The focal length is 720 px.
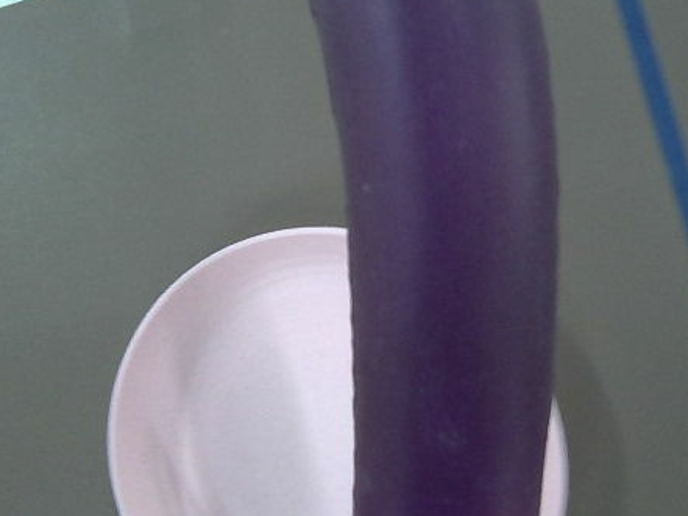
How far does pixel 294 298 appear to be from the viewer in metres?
0.353

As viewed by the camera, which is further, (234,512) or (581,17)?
(234,512)

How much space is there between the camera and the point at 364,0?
98 mm

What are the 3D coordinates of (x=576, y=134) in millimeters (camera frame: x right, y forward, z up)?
(107, 329, 57)

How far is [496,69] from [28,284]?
34.6 cm

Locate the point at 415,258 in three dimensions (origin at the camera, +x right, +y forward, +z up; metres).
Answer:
(0.010, 0.103, 0.000)

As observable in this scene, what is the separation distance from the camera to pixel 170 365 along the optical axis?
0.364 metres

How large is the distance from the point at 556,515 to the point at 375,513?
0.794ft

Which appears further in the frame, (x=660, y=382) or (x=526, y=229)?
(x=660, y=382)

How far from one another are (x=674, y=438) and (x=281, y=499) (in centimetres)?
18.7

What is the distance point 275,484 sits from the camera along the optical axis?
0.355 metres

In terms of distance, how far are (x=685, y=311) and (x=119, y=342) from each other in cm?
27.5

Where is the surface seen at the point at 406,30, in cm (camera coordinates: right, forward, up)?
(0.8, 9.6, 3.0)

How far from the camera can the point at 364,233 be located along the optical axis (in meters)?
0.109

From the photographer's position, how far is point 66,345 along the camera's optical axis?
0.382m

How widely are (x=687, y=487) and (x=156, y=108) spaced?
31.2 cm

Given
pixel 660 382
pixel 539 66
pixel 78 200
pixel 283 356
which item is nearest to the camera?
pixel 539 66

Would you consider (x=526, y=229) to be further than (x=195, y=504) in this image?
No

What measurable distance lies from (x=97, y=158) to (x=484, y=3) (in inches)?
12.56

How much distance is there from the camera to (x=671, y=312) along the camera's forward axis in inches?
12.56

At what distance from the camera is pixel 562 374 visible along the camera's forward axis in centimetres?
32.9

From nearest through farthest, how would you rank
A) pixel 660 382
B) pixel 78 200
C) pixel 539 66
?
1. pixel 539 66
2. pixel 660 382
3. pixel 78 200

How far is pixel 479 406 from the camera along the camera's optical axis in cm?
10.7
